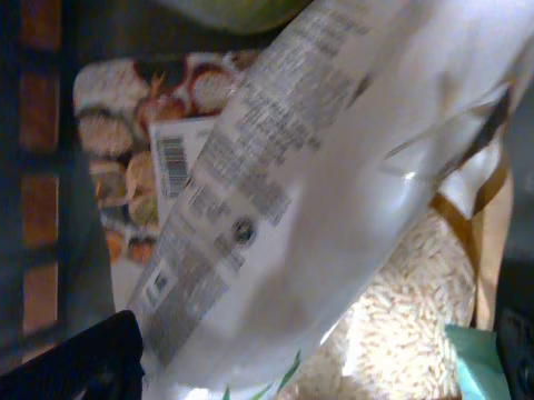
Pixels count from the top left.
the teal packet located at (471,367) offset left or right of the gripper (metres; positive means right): 0.042
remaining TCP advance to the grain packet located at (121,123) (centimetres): 6.0
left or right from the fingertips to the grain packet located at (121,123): left
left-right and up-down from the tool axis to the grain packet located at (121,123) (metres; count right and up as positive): -0.073, 0.039
